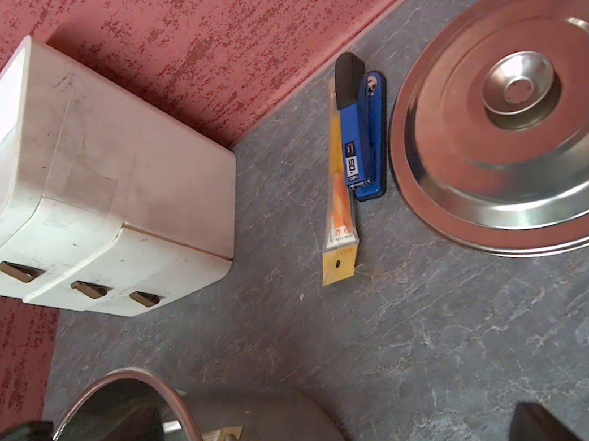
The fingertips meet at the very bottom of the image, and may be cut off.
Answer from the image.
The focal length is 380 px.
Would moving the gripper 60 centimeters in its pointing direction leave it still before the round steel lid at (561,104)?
no
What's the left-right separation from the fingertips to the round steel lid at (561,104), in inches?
7.3 inches to the right
